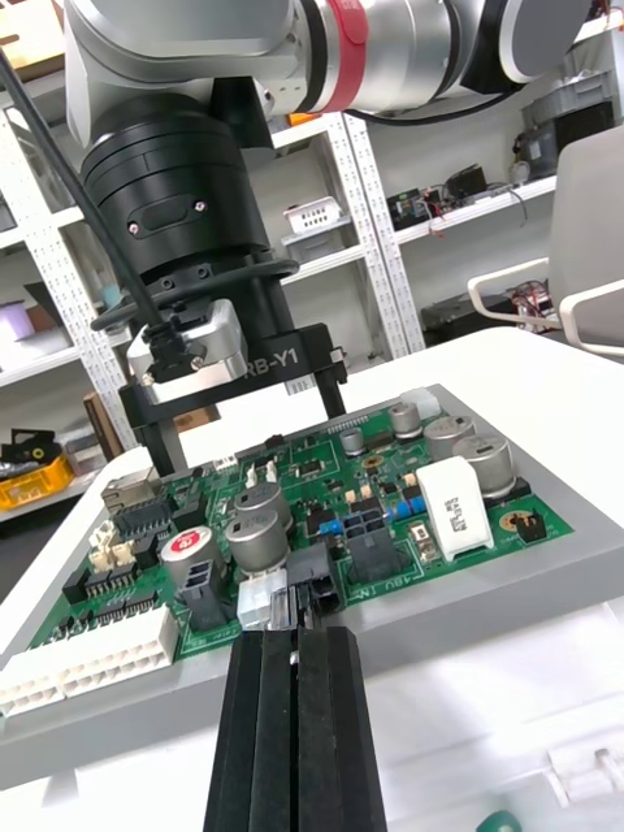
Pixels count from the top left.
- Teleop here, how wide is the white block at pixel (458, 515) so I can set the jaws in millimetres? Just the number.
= 16
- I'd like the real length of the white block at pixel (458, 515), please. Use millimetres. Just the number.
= 27
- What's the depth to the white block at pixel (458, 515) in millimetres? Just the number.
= 146
